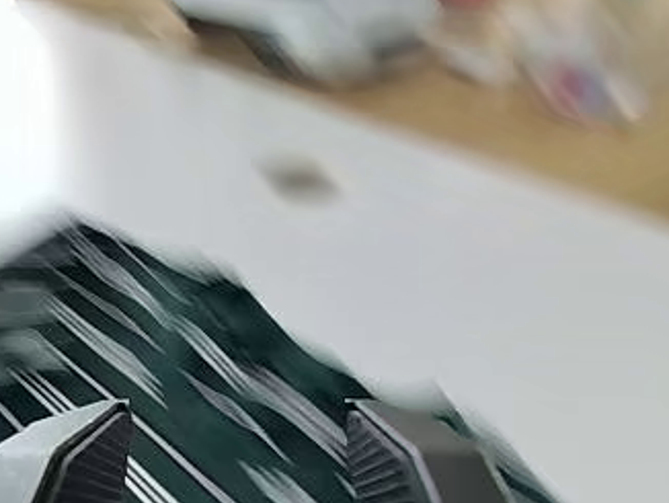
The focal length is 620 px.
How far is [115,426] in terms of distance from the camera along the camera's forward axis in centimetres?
8.4

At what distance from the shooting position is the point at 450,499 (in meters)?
0.07

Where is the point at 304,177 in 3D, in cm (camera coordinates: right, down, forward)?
(-2.0, -4.5, 41.1)

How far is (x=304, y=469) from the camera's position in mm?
215

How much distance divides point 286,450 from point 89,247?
16.2 centimetres

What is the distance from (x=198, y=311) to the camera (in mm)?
282

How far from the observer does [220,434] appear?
0.734 ft

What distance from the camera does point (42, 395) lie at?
23.0cm

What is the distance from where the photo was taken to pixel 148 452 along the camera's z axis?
0.21 meters

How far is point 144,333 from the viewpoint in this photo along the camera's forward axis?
26.6 centimetres

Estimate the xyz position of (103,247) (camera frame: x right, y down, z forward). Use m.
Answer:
(-0.119, -0.003, 0.316)

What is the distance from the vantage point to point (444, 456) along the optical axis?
0.07 metres

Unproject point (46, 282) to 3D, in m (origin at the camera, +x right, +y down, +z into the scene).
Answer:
(-0.137, 0.013, 0.287)
